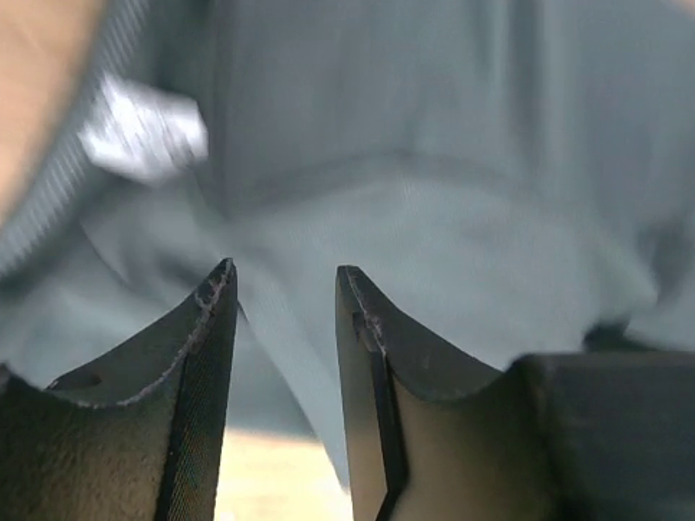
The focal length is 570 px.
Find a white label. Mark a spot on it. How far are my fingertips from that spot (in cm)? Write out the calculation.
Where the fingertips would meet: pixel (289, 274), depth: about 14.9 cm
White label: pixel (146, 136), depth: about 16.3 cm
Ahead = object depth - fingertip depth = 16.3 - 14.9 = 1.4 cm
Right of the fingertips: about -4.2 cm
Down from the fingertips: about -3.8 cm
Straight-line distance = sqrt(ahead^2 + right^2 + down^2) = sqrt(1.4^2 + (-4.2)^2 + (-3.8)^2) = 5.8 cm
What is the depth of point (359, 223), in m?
0.198
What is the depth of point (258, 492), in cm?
25.6
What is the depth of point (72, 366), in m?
0.192
